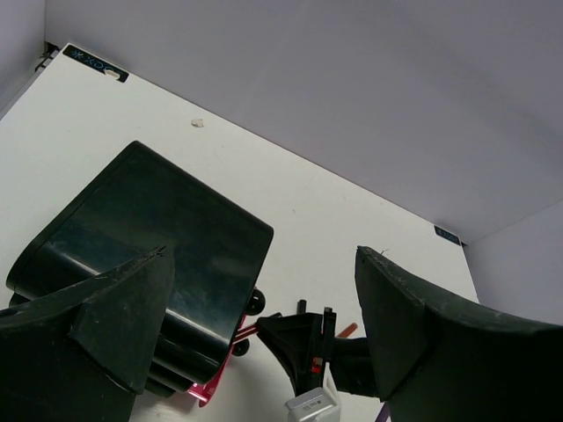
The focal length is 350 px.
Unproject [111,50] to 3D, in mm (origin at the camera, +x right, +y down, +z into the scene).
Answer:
(-307, -308, 643)

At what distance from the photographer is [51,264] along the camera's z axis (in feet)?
0.903

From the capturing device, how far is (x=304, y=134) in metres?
0.771

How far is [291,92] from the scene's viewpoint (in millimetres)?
691

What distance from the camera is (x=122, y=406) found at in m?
0.102

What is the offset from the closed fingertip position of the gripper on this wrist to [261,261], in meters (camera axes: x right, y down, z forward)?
(-0.009, 0.035, 0.230)

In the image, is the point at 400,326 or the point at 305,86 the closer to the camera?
the point at 400,326

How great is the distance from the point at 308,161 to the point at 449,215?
0.454 metres

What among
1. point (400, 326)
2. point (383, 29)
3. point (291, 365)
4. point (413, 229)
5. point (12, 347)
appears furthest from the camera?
point (413, 229)

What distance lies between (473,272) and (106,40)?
1.107 metres

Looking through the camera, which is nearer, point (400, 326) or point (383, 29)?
point (400, 326)

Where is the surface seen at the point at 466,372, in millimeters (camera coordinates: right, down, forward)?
(34, 28, 61)

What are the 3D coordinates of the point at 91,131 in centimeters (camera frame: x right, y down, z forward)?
(-30.3, -13.6, 56.4)

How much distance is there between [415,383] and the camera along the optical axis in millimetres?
83

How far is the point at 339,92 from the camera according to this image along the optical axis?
2.247 ft

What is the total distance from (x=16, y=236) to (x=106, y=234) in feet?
0.720

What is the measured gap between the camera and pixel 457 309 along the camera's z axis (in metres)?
0.080

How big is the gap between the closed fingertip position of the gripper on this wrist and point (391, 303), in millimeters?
64

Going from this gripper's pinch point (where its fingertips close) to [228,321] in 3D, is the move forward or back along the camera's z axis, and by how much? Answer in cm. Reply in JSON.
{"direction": "forward", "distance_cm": 17.4}

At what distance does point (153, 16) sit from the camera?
23.21 inches

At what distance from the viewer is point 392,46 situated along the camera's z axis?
0.605m

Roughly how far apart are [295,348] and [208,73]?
533 mm

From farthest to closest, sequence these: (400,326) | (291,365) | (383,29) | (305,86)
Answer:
(305,86) → (383,29) → (291,365) → (400,326)

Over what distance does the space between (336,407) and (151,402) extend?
0.238 metres

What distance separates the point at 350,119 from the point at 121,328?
70.6cm

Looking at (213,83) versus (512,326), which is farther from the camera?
(213,83)

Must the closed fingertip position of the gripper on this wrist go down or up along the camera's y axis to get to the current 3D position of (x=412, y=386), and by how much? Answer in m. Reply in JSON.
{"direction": "down", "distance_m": 0.026}
